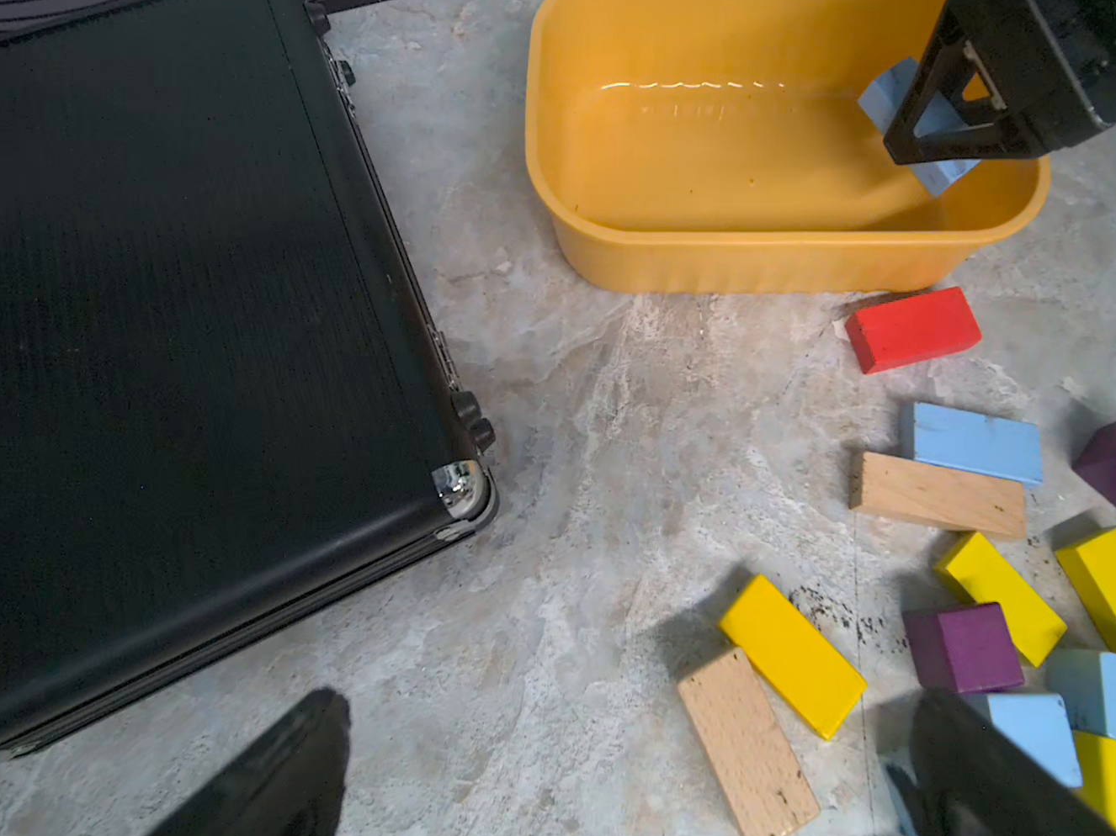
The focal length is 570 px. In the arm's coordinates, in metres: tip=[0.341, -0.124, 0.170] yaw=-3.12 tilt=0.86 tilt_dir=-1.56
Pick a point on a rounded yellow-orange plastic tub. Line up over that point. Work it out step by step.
Rounded yellow-orange plastic tub: pixel (749, 256)
Going straight down, the gripper lands at: (623, 660)
Error right in the image ≈ 0.059 m
Error up in the image ≈ 0.162 m
Image right, in the arm's axes = (cos(yaw), sin(yaw)) = (cos(-3.12), sin(-3.12)) = (-1.000, -0.022)
Image up, in the arm's axes = (-sin(yaw), cos(yaw)) = (0.022, -1.000)
Move = error right · image right + error up · image up = 0.059 · (-1.000, -0.022) + 0.162 · (0.022, -1.000) = (-0.055, -0.163) m
Goal = tip + move = (0.341, -0.124) + (-0.055, -0.163) = (0.286, -0.287) m
Distance to move = √((-0.055)² + (-0.163)²) = 0.172 m
Lined up before the move (within 0.02 m)? 0.172 ≥ 0.02, so no
